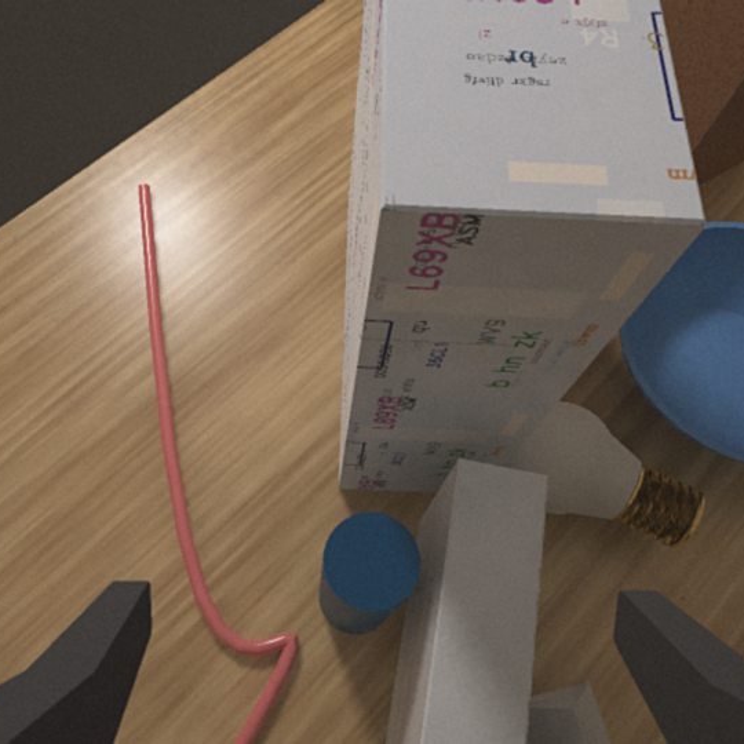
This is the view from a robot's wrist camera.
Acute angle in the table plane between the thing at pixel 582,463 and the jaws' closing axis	27°
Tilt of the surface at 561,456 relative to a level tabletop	22°
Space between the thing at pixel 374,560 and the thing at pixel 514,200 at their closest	2.9cm
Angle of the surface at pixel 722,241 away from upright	27°
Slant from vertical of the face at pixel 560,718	0°
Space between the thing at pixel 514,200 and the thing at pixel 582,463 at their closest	0.5cm
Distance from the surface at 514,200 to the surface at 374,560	12.3cm
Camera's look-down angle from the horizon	65°
